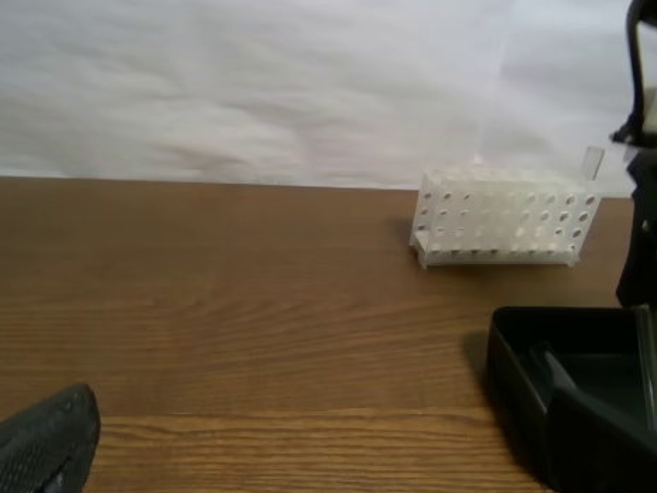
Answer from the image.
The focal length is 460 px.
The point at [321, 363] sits 14 inches from the camera.
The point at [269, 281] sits 17 inches from the camera.
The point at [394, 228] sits 22 inches from the camera.
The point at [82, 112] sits 22 inches from the camera.
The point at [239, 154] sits 24 inches from the camera.
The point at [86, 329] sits 14 inches from the camera.
